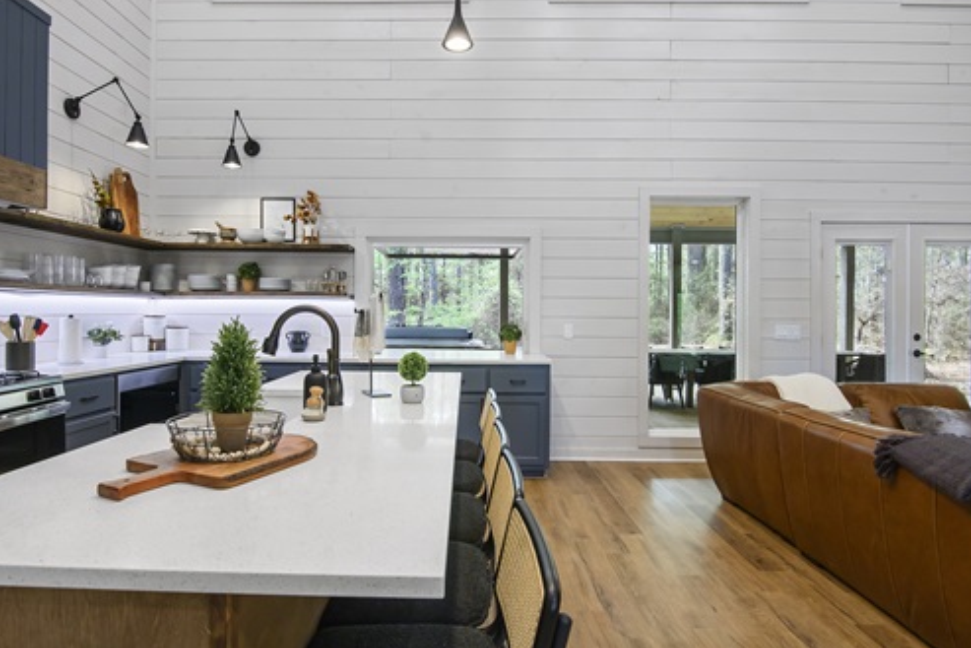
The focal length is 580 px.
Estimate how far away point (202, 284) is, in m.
4.734
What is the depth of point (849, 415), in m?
3.568
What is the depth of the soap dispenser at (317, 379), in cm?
202.1
